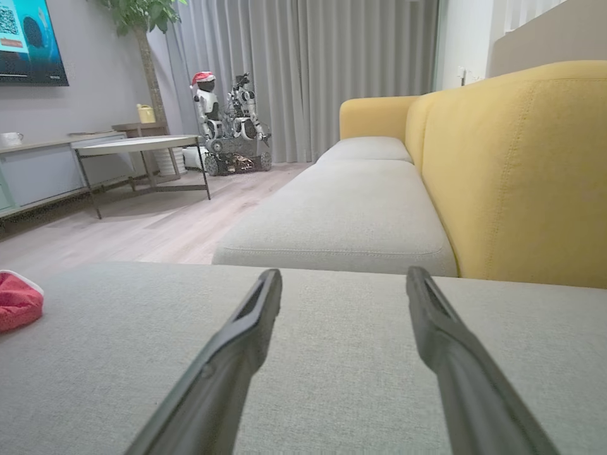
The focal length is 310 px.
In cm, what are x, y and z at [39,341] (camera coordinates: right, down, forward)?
(-31.8, 13.8, 39.2)

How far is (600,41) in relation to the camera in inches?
26.16

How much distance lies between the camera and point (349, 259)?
25.57 inches

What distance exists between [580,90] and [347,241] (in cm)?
46.6

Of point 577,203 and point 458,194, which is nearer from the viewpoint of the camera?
point 577,203

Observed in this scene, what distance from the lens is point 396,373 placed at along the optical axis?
27.5 cm

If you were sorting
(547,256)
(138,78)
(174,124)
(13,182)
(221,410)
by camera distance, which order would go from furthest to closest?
(174,124) → (138,78) → (13,182) → (547,256) → (221,410)

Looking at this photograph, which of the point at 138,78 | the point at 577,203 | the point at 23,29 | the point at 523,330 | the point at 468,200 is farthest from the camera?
the point at 138,78

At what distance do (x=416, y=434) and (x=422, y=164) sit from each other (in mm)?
1424

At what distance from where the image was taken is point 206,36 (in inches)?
147.77

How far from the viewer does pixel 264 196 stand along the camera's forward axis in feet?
8.193

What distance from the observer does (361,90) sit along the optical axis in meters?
3.520

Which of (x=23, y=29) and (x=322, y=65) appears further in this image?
(x=322, y=65)

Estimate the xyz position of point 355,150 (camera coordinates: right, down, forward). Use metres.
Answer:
(0.333, -0.496, 2.020)

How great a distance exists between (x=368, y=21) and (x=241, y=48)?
1.418 m

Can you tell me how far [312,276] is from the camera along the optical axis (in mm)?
484

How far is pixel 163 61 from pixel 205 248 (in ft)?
9.979

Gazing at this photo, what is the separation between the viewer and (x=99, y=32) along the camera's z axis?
9.769 ft

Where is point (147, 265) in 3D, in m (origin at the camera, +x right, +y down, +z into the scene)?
(-0.284, 0.070, 0.601)

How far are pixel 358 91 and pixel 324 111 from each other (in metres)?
0.435

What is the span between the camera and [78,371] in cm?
33.2

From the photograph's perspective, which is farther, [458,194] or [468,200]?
[458,194]

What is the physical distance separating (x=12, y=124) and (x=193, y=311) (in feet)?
9.089
